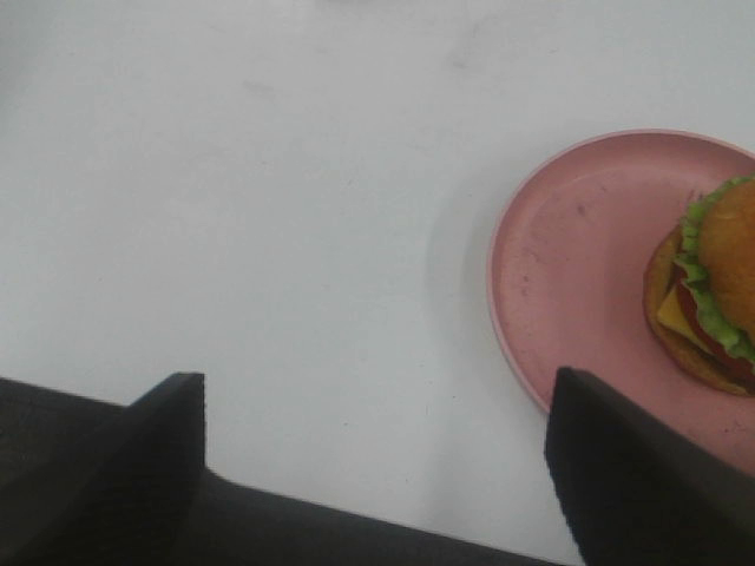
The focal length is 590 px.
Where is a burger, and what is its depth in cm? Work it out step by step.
Position in the image: (698, 297)
Edge pixels: (698, 199), (698, 379)
Size in pixels = 379 - 199 = 180 px
Physical size ≈ 9.2 cm
Depth = focal length × physical size / size in pixels = 590 × 9.2 / 180 = 30.2 cm
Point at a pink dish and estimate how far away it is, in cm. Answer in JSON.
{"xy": [583, 224], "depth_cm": 36.4}
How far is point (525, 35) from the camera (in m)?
0.43
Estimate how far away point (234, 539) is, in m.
0.31
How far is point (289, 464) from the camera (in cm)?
31.9
